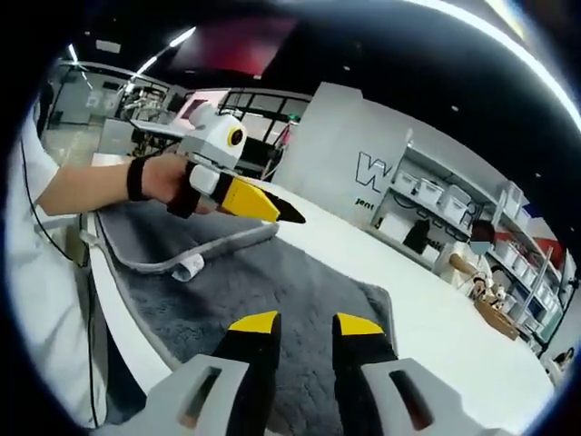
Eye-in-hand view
Need the farther of the surface at (x=310, y=164) and the table at (x=436, y=336) from the camera. Reply in plain English.
=> The surface at (x=310, y=164) is the farther one.
Depth of the surface at (x=435, y=306) from the viewer? Reply in plain English.
=> 0.433 m or so.
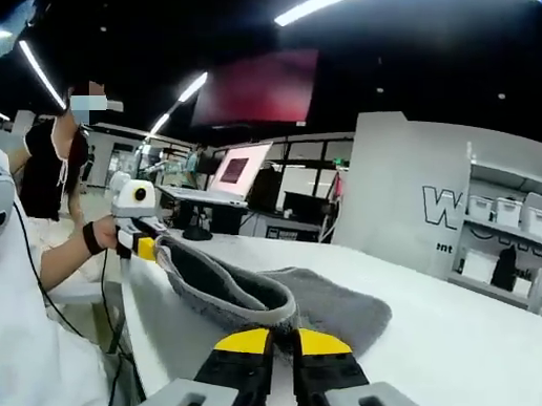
Need the farther of the towel at (x=333, y=307) and the surface at (x=241, y=385) from the camera. Reply in plain English.
=> The towel at (x=333, y=307) is the farther one.
Depth of the surface at (x=107, y=287) from the viewer? Reply in plain English.
=> 0.374 m or so.
